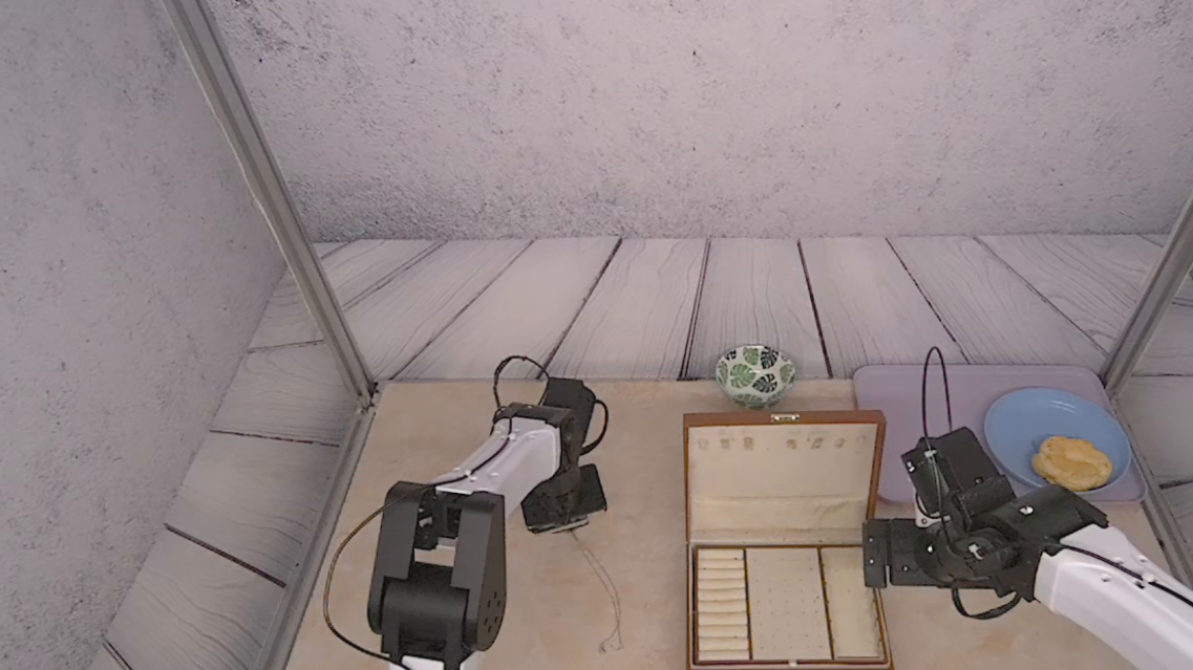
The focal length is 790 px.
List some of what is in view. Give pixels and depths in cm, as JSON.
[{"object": "blue plate", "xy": [1015, 430], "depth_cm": 113.1}]
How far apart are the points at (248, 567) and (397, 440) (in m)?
0.276
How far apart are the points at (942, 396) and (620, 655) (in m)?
0.479
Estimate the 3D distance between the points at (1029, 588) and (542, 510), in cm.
58.3
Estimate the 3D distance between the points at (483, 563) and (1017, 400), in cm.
87.1
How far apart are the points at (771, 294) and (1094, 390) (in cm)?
52.0
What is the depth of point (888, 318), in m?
1.174
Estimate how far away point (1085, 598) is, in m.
0.542
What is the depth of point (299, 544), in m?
1.096
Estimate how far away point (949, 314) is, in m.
1.177
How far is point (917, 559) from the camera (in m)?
0.751
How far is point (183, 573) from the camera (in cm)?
83.9
